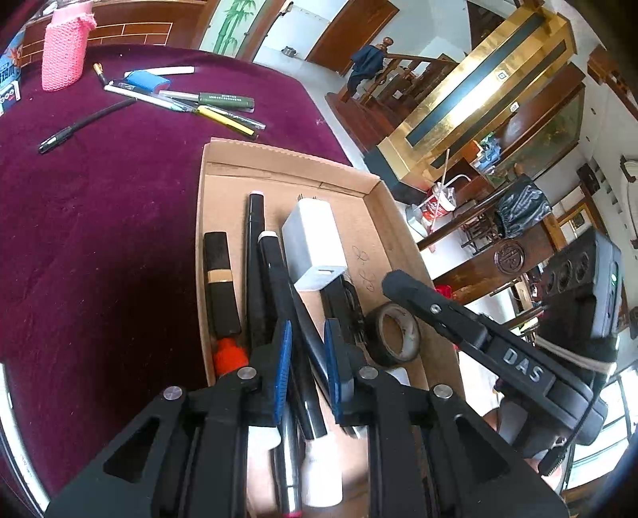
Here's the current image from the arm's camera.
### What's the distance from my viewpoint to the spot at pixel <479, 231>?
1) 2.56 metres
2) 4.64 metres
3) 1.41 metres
1

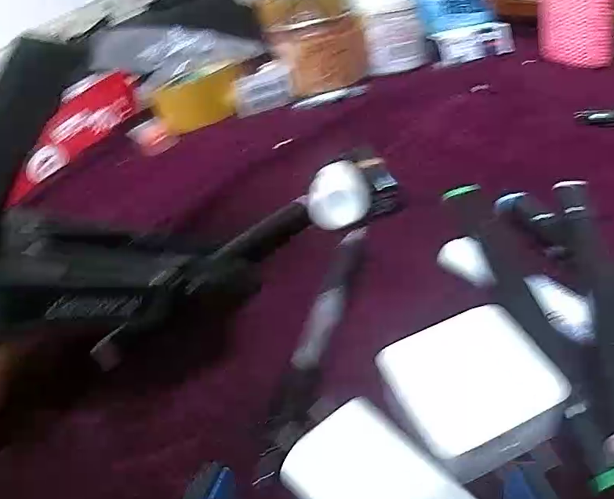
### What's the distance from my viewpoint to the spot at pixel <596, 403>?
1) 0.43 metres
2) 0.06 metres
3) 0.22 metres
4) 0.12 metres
4

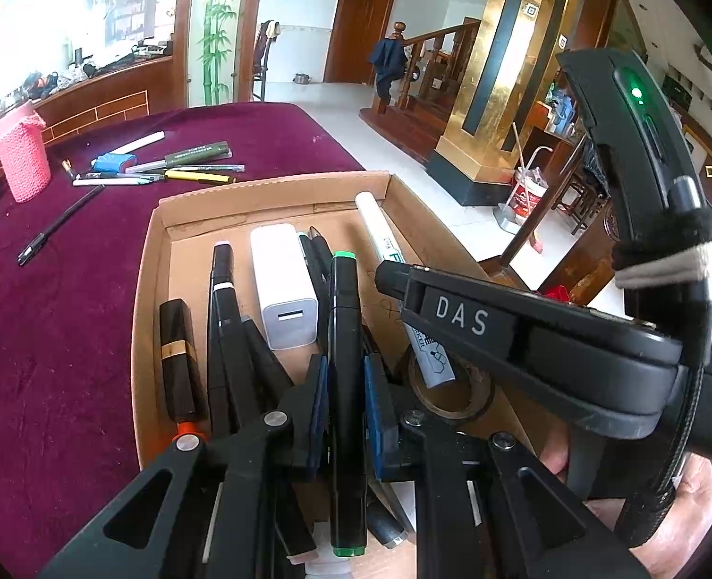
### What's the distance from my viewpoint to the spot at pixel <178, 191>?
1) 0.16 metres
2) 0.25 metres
2

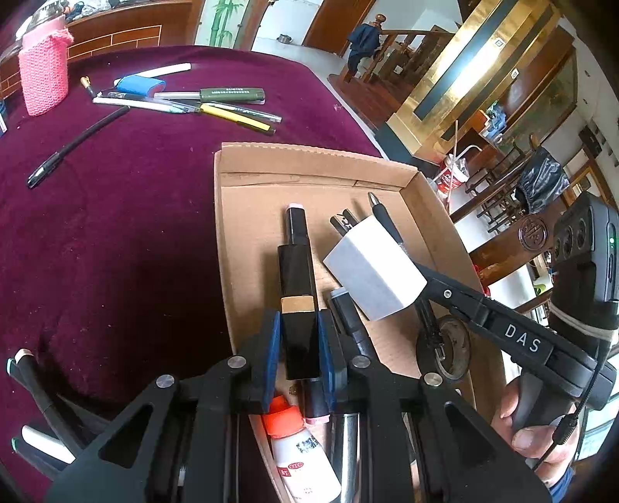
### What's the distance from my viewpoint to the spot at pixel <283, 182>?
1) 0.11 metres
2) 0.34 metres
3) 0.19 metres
3

